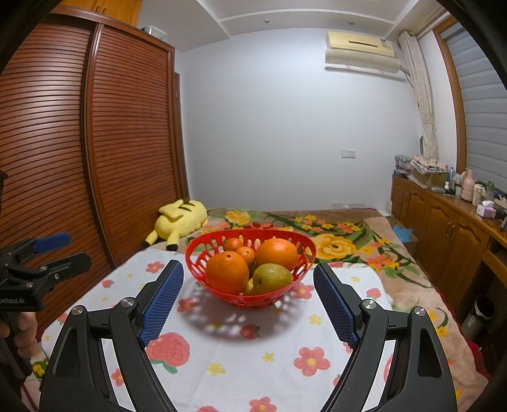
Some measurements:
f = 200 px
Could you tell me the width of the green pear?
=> 6.1 cm
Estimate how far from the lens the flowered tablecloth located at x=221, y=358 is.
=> 23.3 cm
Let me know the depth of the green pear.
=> 27.9 cm
